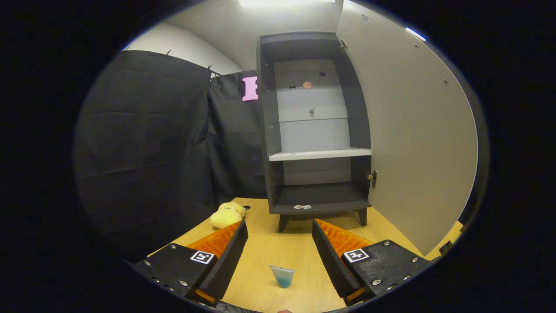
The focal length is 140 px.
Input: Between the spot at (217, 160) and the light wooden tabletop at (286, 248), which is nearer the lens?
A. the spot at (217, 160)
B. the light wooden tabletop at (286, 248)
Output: B.
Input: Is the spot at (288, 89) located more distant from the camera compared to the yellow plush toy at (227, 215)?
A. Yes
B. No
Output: A.
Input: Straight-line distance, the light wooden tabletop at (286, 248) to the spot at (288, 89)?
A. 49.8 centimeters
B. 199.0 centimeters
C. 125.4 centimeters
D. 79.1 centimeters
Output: D.
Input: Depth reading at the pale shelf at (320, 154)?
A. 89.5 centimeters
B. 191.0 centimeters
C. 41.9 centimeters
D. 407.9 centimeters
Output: C.
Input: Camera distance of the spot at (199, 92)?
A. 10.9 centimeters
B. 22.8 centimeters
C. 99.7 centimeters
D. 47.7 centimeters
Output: C.
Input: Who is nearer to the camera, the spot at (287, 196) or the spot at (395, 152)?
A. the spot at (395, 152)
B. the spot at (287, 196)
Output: A.
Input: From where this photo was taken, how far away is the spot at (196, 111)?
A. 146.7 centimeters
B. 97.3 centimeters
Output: B.
